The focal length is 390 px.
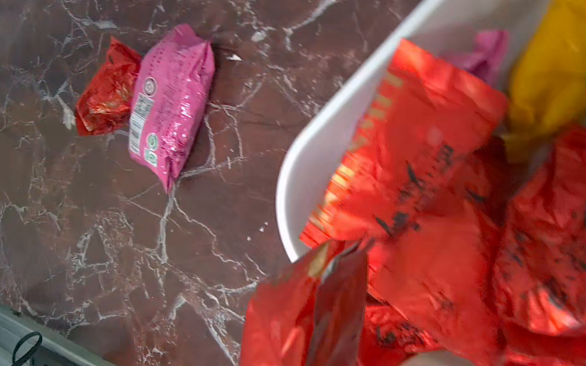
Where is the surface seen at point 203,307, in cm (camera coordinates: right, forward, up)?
(-8.0, 34.9, -10.4)

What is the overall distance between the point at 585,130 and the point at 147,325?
15.22 inches

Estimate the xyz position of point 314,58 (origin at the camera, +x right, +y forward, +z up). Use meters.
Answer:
(0.015, 0.279, 0.083)

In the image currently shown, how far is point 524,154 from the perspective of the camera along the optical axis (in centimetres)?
16.9

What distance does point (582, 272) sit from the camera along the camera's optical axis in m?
0.145

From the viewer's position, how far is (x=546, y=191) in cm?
15.9

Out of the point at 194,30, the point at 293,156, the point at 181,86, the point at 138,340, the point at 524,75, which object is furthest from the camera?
the point at 138,340

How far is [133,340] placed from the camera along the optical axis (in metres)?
0.406

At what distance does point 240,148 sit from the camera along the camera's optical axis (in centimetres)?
31.9

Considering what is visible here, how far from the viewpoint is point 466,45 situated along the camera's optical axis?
0.193 meters

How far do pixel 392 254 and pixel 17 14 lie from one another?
561 mm

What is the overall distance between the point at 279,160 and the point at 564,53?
0.194m

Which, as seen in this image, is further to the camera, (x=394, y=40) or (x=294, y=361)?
(x=394, y=40)

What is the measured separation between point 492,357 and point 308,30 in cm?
21.9

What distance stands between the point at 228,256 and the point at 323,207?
15.2cm

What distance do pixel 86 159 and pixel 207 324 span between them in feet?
0.743

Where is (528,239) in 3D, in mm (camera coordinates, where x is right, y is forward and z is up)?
(96, 159, -22)

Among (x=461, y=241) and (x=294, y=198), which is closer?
(x=461, y=241)

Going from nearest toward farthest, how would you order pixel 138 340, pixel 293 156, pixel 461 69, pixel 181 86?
pixel 461 69 < pixel 293 156 < pixel 181 86 < pixel 138 340

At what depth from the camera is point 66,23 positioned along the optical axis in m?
0.444

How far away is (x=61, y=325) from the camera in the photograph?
1.582ft

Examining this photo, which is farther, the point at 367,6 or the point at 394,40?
the point at 367,6

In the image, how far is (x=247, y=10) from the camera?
0.308m
